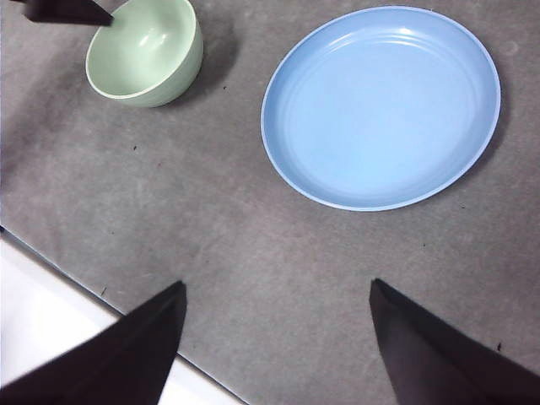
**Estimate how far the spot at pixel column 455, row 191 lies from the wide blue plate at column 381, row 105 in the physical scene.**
That's roughly 10.4 cm.

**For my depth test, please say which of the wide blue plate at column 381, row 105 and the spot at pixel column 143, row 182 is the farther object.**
The spot at pixel column 143, row 182 is deeper.

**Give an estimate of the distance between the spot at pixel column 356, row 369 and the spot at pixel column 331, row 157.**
They're about 17.9 cm apart.

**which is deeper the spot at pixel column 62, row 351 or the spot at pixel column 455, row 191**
Farther: the spot at pixel column 62, row 351

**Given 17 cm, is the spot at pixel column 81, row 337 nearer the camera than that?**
No.

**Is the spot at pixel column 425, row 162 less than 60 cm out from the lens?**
Yes.

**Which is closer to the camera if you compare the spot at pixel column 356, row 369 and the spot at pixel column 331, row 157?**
It looks like the spot at pixel column 356, row 369 is nearer.

